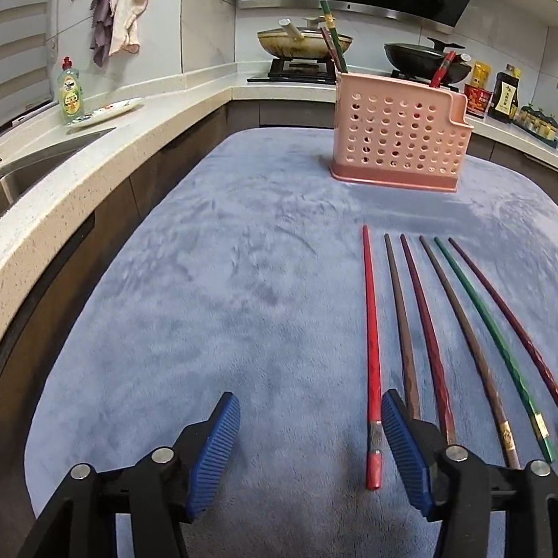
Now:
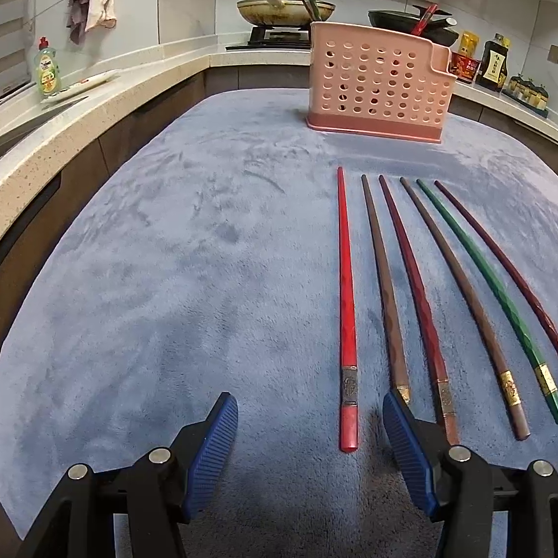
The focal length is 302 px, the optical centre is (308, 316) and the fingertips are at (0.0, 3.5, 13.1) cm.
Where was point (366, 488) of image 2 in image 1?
[386, 518]
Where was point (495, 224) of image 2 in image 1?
[504, 279]
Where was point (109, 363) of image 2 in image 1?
[163, 412]
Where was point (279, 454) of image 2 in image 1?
[318, 492]
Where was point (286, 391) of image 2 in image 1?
[323, 441]
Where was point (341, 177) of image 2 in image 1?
[366, 237]
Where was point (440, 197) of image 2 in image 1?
[455, 255]
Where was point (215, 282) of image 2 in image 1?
[258, 343]
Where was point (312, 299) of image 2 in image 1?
[343, 361]
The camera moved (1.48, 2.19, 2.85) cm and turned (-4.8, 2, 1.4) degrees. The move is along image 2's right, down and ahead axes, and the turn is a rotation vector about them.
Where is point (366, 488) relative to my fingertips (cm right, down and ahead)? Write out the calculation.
Same point in image 1: (386, 518)
Lens distortion: too large to triangulate
Estimated depth ≈ 11.1 cm
Right of the camera ≈ 2.5 cm
Down from the camera ≈ 7.3 cm
From the fingertips = (right, down, depth) - fingertips = (2.5, 7.3, 11.1) - (0.0, 3.5, 13.1) = (2.5, 3.8, -2.0) cm
If I closed now, would that point be between the fingertips? no
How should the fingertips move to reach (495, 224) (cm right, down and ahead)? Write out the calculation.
Same point in image 1: (504, 279)
Lens distortion: too large to triangulate
Estimated depth ≈ 23.1 cm
Right of the camera ≈ 17.4 cm
Down from the camera ≈ -8.5 cm
From the fingertips = (right, down, depth) - fingertips = (17.4, -8.5, 23.1) - (0.0, 3.5, 13.1) = (17.4, -12.0, 10.0) cm
If I closed now, would that point be between the fingertips? no
